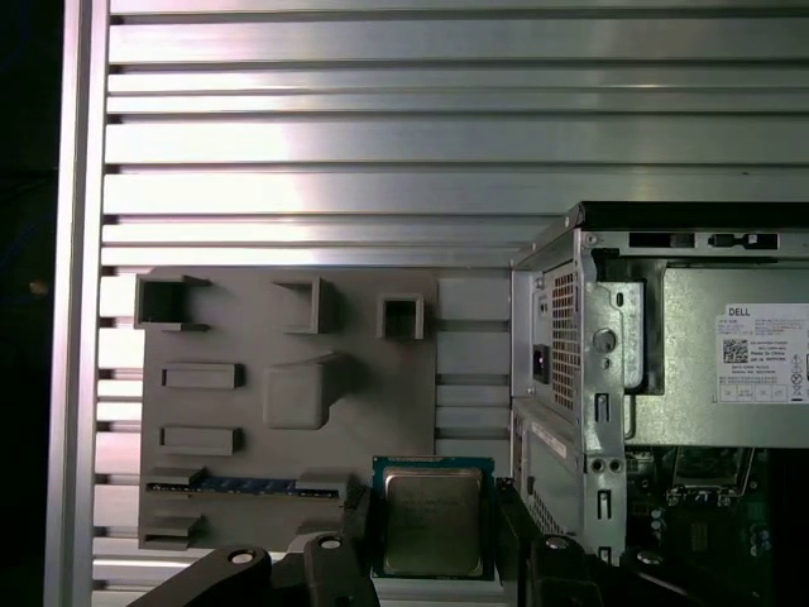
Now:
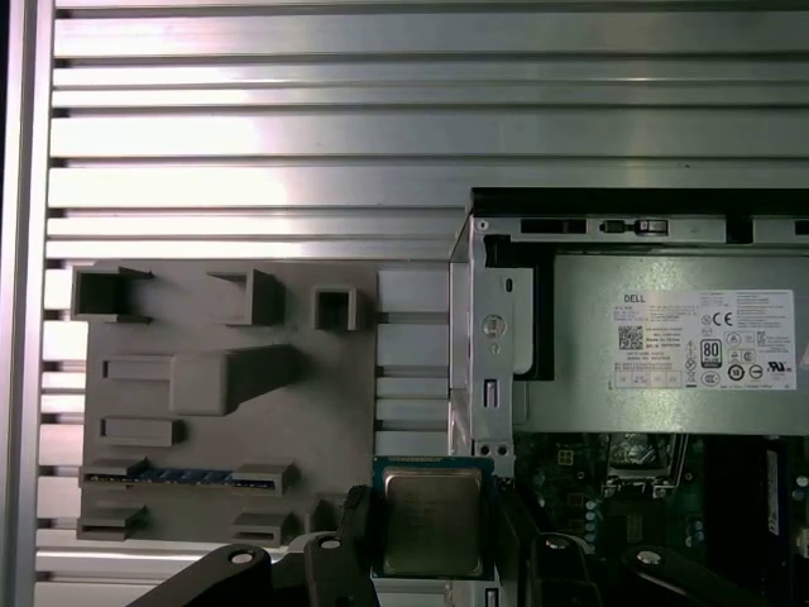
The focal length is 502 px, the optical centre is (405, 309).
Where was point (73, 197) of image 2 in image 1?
[129, 204]
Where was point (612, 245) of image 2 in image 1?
[720, 259]
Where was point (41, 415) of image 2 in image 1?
[96, 423]
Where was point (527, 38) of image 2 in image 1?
[586, 45]
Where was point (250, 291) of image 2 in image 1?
[316, 299]
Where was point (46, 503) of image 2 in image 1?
[101, 512]
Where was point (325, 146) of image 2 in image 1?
[383, 152]
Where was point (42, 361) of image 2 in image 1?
[97, 368]
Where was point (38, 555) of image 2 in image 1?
[95, 564]
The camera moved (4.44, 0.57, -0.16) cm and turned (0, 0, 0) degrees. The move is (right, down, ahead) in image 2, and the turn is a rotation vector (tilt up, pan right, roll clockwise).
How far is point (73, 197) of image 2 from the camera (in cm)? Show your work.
Match in image 1: (129, 204)
Lens distortion: small
Without the rotation = (129, 204) rotated by (0, 0, 0) degrees = (129, 204)
Disparity in x = 129 - 73 = 56 px
Pixels from centre = 129 - 405 = -276 px
Depth = (focal length × move right - pixels from centre × move ahead) / disparity = (502 × 4.44 - (-276) × (-0.16)) / 56 = (2228.88 - 44.16) / 56 = 2184.72 / 56 = 39.0 cm
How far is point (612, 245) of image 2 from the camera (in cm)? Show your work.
Match in image 1: (720, 259)
Lens distortion: small
Without the rotation = (720, 259) rotated by (0, 0, 0) degrees = (720, 259)
Disparity in x = 720 - 612 = 108 px
Pixels from centre = 720 - 405 = 315 px
Depth = (focal length × move right - pixels from centre × move ahead) / disparity = (502 × 4.44 - 315 × (-0.16)) / 108 = (2228.88 - (-50.4)) / 108 = 2279.28 / 108 = 21.1 cm
